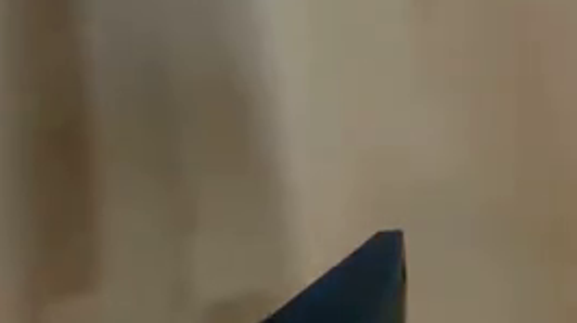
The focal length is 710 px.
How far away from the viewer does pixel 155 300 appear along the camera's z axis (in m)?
0.352

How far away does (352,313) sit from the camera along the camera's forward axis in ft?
0.253

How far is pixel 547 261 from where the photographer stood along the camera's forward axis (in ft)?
0.588

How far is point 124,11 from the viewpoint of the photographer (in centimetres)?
40.3

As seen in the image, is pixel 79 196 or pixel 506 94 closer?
pixel 506 94

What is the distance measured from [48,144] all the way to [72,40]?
0.190ft

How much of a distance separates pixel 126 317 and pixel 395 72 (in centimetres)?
20.5

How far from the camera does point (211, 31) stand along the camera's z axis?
0.389 metres

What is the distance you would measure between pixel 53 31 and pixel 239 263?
0.166 metres

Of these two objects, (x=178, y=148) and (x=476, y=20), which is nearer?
(x=476, y=20)

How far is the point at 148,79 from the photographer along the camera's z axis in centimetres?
38.8

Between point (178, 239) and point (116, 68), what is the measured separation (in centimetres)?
10.0

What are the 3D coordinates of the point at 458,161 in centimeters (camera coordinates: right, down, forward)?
(4.8, 0.0, 19.3)

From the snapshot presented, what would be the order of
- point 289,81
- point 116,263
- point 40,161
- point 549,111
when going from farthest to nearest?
1. point 40,161
2. point 116,263
3. point 289,81
4. point 549,111

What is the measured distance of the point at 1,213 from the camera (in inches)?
15.03

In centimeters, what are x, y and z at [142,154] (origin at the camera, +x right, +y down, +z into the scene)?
(-7.0, -0.4, 37.6)

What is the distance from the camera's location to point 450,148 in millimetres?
194

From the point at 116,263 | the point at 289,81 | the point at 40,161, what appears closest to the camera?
the point at 289,81

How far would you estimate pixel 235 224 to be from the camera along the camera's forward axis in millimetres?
354

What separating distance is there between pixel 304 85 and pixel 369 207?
0.137ft

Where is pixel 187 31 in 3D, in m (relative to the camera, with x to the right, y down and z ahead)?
(-0.051, -0.069, 0.392)

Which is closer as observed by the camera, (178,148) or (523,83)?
(523,83)

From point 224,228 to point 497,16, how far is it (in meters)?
0.193
